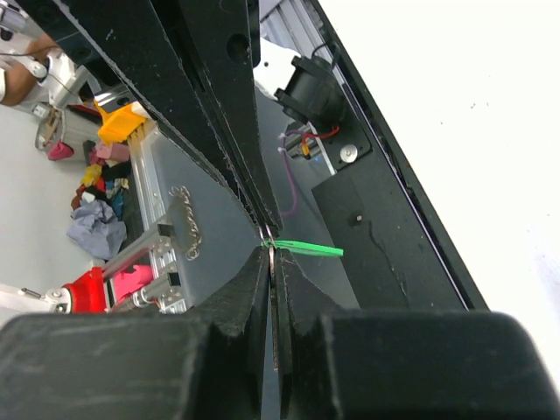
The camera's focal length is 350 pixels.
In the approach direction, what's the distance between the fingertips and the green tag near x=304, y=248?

1 centimetre.

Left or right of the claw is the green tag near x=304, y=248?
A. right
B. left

A.

